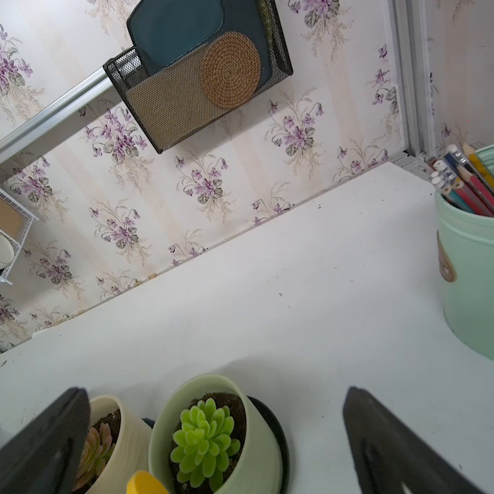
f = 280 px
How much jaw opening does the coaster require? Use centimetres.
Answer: Close to 9.4 centimeters.
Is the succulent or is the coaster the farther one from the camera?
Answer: The coaster, it's more distant.
